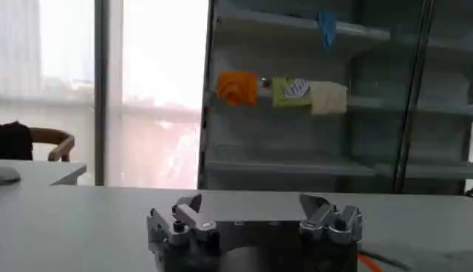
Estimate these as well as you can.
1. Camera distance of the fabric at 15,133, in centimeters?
roughly 138.7 centimeters
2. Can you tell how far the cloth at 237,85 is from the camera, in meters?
roughly 1.108 meters
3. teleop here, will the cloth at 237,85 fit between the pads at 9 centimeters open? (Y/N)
N
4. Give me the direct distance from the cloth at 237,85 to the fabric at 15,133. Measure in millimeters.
roughly 1318 millimeters
